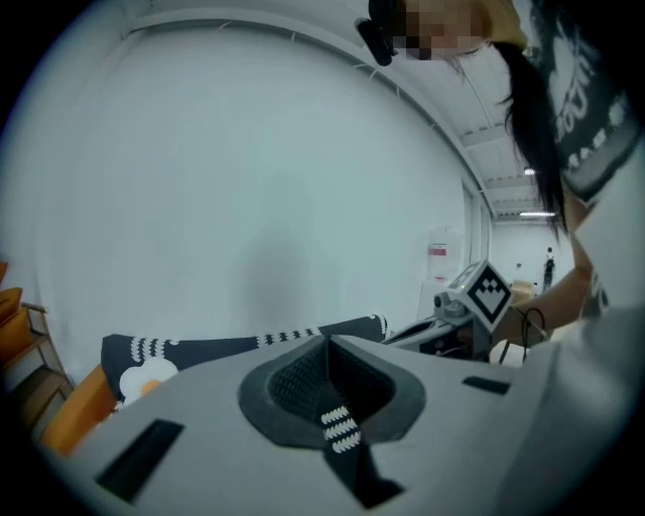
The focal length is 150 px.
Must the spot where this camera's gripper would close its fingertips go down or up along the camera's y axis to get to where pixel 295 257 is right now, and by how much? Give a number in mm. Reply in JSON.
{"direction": "up", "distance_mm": 66}

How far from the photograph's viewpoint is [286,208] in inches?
26.63

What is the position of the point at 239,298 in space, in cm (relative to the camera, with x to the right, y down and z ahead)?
(-36.9, 16.9, 60.1)

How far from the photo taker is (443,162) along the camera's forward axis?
1.41 meters

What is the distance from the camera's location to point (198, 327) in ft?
1.69

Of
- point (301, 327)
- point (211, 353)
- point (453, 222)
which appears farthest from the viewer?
point (453, 222)

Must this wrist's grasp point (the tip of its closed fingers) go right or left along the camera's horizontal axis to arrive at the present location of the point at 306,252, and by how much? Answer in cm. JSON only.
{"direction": "left", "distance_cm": 9.2}

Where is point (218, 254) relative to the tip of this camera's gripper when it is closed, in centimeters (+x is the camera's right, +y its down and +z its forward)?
(-44.8, -7.7, 44.6)

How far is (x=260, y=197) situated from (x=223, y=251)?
287 millimetres

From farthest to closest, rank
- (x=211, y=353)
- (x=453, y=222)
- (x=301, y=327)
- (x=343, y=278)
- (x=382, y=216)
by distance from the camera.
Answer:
1. (x=453, y=222)
2. (x=382, y=216)
3. (x=343, y=278)
4. (x=301, y=327)
5. (x=211, y=353)

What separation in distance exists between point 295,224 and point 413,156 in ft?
4.21

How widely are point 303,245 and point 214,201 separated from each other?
1.467 feet

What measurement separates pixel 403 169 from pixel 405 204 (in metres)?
0.29

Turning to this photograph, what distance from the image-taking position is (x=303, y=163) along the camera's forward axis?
693 millimetres

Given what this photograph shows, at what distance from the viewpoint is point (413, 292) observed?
1161 millimetres

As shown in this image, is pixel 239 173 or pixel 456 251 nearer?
pixel 239 173

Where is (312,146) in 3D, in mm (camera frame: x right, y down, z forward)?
(-61, -612, 705)

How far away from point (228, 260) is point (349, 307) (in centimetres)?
67.9

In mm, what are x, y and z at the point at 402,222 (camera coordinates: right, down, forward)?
(586, -284, 1045)

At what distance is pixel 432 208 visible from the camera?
1.26 metres

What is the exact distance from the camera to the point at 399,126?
1.02 metres

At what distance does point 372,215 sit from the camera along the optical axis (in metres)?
0.91

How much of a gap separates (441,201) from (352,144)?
4.057 feet

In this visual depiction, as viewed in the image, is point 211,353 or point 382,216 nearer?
point 211,353

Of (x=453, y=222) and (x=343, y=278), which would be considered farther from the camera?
(x=453, y=222)

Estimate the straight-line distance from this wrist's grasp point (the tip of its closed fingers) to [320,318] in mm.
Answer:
721

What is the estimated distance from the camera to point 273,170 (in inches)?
24.94
